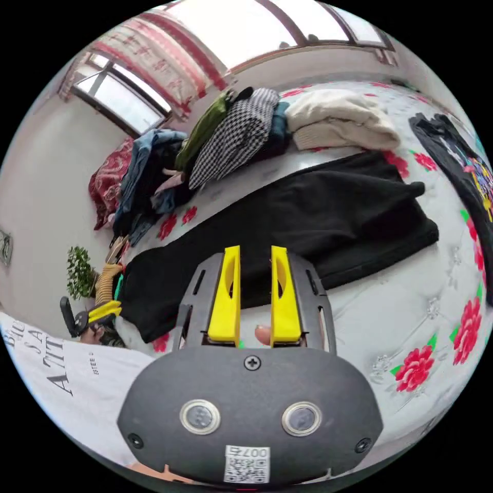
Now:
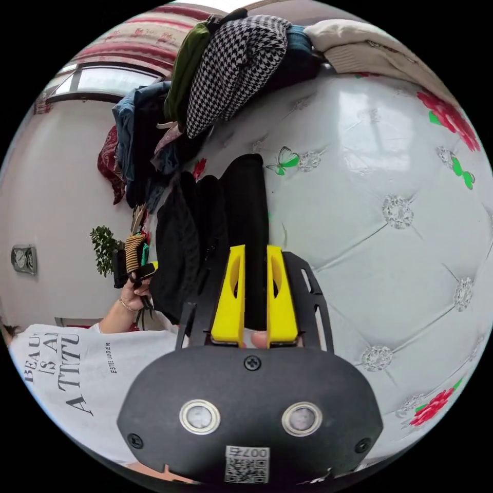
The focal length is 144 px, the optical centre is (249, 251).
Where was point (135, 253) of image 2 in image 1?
[111, 282]
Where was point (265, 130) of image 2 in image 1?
[245, 192]
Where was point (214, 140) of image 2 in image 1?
[205, 194]
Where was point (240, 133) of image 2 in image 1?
[227, 192]
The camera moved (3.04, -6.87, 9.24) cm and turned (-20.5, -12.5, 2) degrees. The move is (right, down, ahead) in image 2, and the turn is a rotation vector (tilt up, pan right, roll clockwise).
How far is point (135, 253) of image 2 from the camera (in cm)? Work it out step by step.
In image 1: (111, 282)
Lens distortion: too large to triangulate
Depth ~ 77.6 cm
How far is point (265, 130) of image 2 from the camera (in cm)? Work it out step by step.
In image 1: (245, 192)
Lens distortion: too large to triangulate
Depth ~ 23.1 cm
